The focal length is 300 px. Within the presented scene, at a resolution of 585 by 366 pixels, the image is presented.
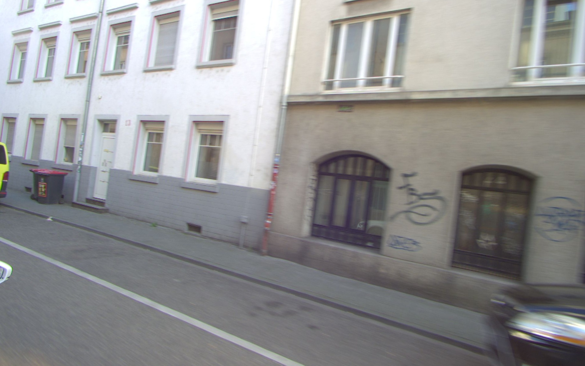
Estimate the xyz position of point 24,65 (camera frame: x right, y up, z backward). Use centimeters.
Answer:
(-1117, 501, -1246)

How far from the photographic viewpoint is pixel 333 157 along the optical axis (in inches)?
263

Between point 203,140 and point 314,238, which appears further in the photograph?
point 203,140

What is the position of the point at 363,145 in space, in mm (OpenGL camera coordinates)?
(1403, 887, -6051)

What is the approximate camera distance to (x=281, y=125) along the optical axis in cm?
686

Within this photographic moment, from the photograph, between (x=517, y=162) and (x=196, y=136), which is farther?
(x=196, y=136)

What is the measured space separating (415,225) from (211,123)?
554 cm

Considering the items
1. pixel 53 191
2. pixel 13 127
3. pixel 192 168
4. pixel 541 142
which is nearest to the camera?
pixel 541 142

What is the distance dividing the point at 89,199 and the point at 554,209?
39.6 ft

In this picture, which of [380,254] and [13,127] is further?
[13,127]

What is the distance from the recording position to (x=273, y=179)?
6811 mm

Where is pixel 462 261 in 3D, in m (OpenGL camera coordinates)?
(3.04, -1.21, -5.42)

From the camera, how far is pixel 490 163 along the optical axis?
16.5 feet

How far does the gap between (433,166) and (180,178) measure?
6303 millimetres

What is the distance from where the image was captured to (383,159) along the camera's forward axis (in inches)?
229

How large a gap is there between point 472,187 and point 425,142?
1.13 m

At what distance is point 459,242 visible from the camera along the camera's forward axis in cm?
541

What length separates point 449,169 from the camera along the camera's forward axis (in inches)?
208

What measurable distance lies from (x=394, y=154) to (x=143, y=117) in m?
7.40

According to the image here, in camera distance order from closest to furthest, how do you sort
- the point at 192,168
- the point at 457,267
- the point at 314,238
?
the point at 457,267, the point at 314,238, the point at 192,168

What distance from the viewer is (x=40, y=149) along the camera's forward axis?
38.6 feet

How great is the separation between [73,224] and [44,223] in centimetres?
67

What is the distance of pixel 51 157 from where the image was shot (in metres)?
11.2
